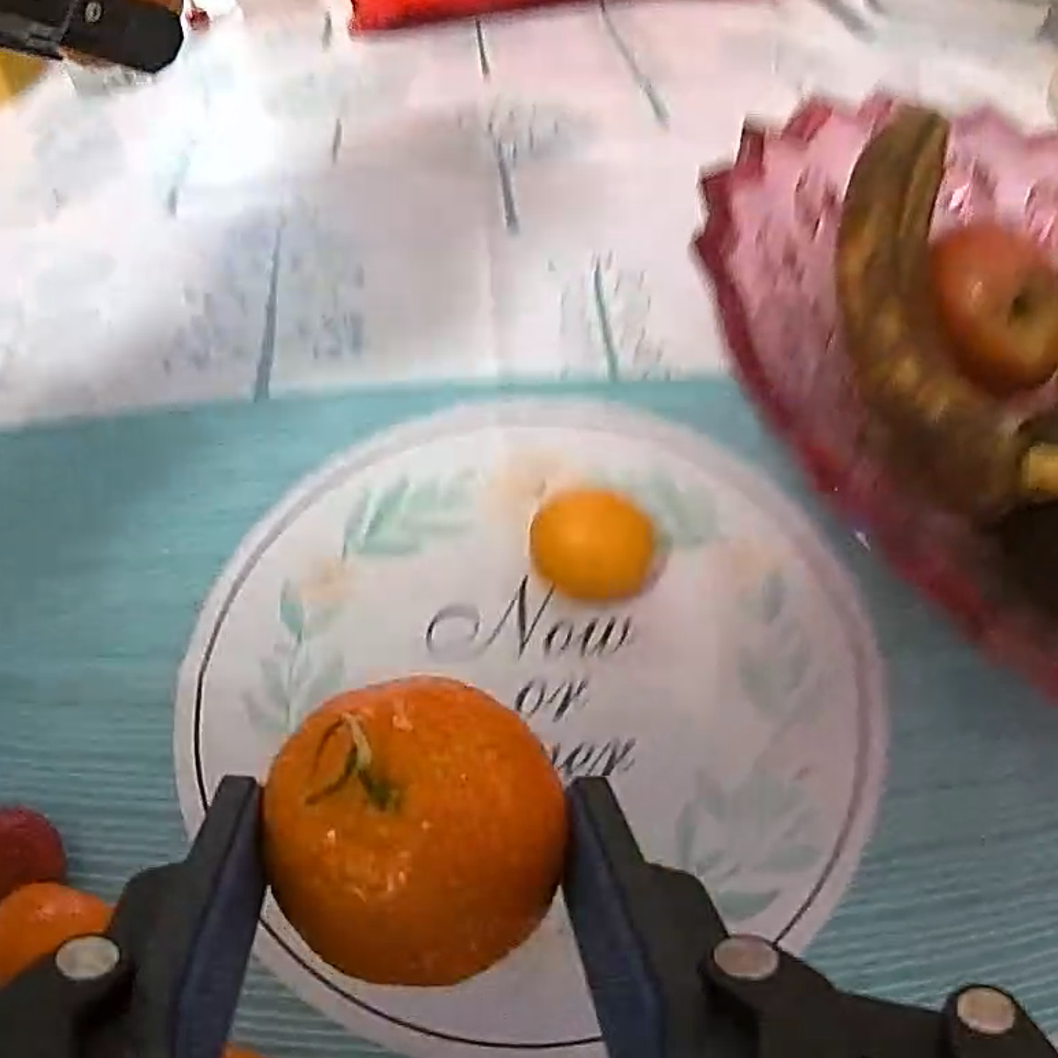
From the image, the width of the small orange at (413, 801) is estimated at 39mm.
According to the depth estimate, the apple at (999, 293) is 214mm from the camera.
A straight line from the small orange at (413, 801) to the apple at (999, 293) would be 254mm long.
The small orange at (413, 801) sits 98mm from the camera.
